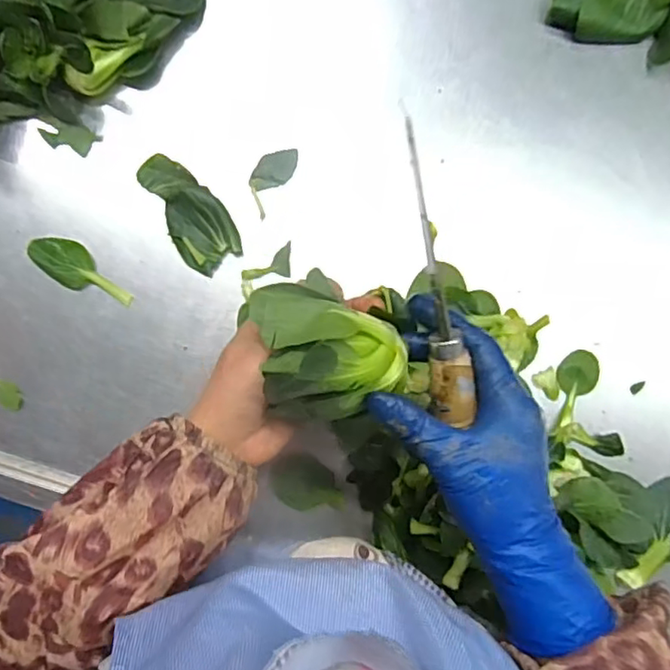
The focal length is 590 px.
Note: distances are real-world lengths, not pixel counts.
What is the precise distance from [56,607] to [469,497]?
221mm

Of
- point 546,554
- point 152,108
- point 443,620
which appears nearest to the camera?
point 443,620

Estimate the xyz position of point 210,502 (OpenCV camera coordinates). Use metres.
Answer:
(-0.070, 0.094, 0.312)

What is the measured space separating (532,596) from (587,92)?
1.190 feet

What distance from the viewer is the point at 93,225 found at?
0.462 m

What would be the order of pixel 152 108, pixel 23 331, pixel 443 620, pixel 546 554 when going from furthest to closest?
pixel 152 108, pixel 23 331, pixel 546 554, pixel 443 620

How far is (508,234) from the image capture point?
471 mm

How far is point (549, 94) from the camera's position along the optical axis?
0.481 metres

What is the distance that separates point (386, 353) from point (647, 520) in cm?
27.6

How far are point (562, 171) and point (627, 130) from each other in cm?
5.5

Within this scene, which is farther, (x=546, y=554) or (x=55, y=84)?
(x=55, y=84)

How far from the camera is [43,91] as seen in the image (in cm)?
44.3

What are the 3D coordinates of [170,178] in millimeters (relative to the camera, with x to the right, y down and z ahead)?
(-128, -115, 459)

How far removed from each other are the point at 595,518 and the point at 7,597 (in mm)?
387

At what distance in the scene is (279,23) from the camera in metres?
0.500

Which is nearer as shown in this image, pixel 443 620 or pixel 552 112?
pixel 443 620

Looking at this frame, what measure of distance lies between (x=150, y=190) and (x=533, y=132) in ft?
0.939

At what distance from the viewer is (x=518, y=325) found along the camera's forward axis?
45.6cm

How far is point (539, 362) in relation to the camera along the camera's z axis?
467 mm

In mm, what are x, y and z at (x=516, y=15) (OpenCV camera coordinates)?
(124, -221, 481)

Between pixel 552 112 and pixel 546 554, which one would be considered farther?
pixel 552 112

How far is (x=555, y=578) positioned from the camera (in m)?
0.305

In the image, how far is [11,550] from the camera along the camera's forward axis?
276 millimetres
